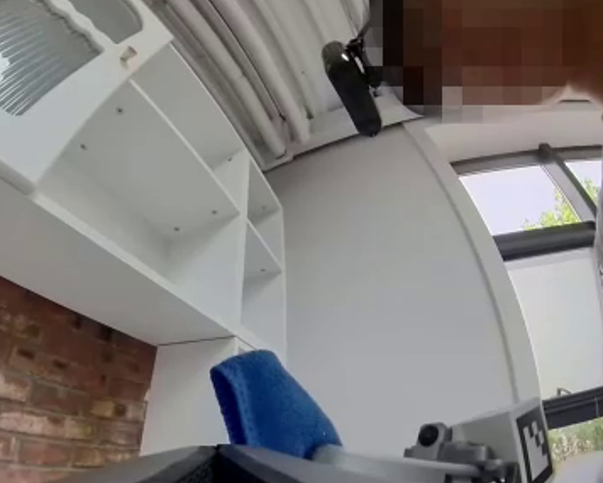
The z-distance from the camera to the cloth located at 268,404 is 4.2 inches.
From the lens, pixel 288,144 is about 64.5 inches away.
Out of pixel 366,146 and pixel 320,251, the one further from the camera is pixel 366,146.
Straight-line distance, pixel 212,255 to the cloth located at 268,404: 20.9 inches.
